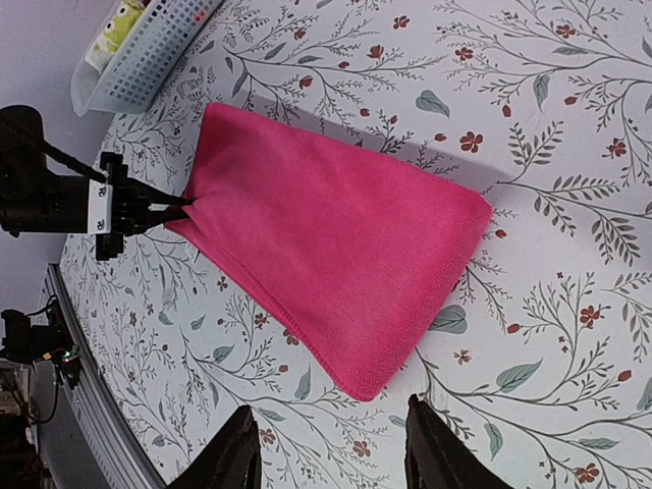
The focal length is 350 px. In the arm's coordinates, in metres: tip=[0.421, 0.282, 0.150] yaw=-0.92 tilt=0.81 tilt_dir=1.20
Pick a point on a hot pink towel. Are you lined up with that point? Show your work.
Hot pink towel: at (351, 243)
Where the gripper would land if lowered straight down: (434, 360)
Offset right in the image: about -0.050 m
Offset up in the image: about 0.083 m
Image right, in the arm's axes = (cos(yaw), sin(yaw)) = (cos(-0.92), sin(-0.92)) = (0.606, -0.796)
Image up, in the arm's axes = (-sin(yaw), cos(yaw)) = (0.796, 0.606)
Move = offset right * image right + offset up * image up = -0.050 * (0.606, -0.796) + 0.083 * (0.796, 0.606) = (0.036, 0.090) m
Target = tip + move = (0.421, 0.282) + (0.036, 0.090) = (0.457, 0.372) m
Length of the move = sqrt(0.036^2 + 0.090^2) = 0.097 m
Lined up (within 0.02 m)? 0.097 >= 0.02, so no
